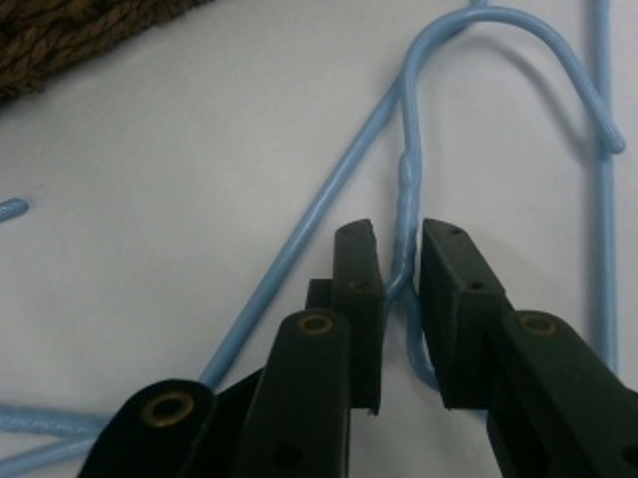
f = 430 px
(1) Is the spot at pixel (525, 289) at a shallower depth than the spot at pixel (433, 335)? Format: JSON
Solution: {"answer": false}
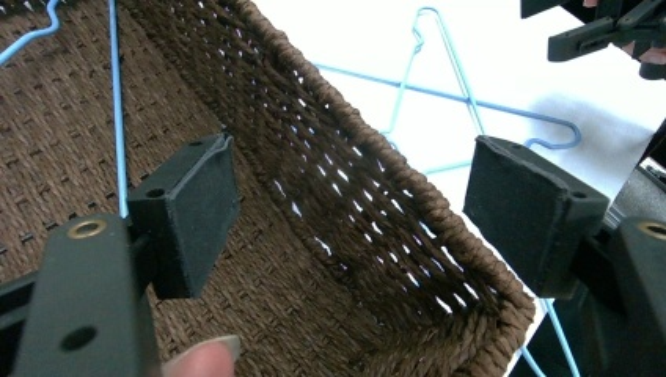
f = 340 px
(2) Is the spot at pixel (492, 38) at a shallower depth than the spot at pixel (57, 113)? Format: JSON
Solution: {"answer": false}
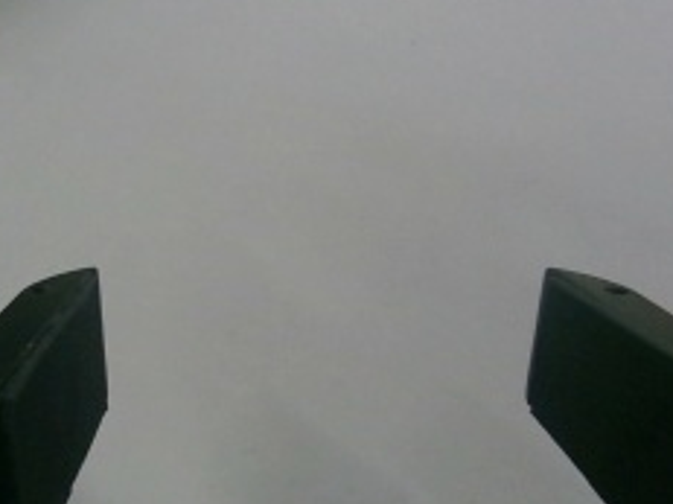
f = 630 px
(3) Is the spot at pixel (275, 441) at a shallower depth than the spot at pixel (10, 91)? Format: JSON
Solution: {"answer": true}
